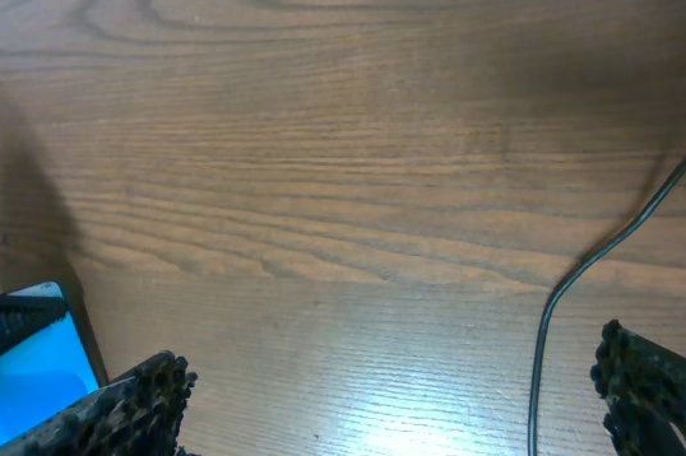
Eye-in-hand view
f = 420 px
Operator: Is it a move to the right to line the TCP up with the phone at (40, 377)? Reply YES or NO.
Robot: NO.
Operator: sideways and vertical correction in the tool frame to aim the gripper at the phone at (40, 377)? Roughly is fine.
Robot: 27 cm to the left, 18 cm down.
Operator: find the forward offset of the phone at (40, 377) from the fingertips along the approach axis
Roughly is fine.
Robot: 18 cm.
